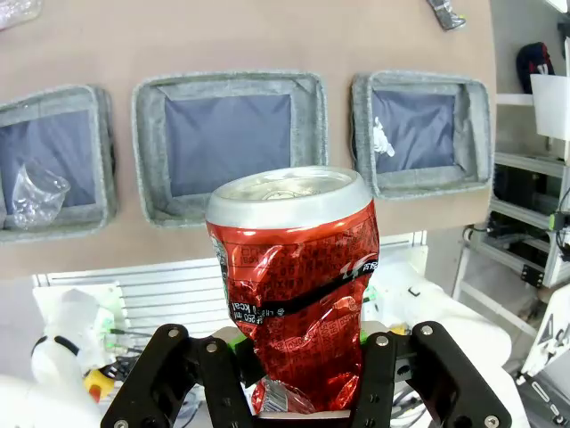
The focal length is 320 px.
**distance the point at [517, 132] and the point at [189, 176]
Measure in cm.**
Estimated: 219.7cm.

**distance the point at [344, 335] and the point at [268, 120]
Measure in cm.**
Estimated: 46.2cm.

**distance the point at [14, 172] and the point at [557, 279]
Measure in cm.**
Estimated: 208.7cm.

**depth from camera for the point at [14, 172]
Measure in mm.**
Roughly 422mm.

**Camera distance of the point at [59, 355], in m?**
Its depth is about 0.458m.

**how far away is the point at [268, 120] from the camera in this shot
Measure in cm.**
52.2cm.

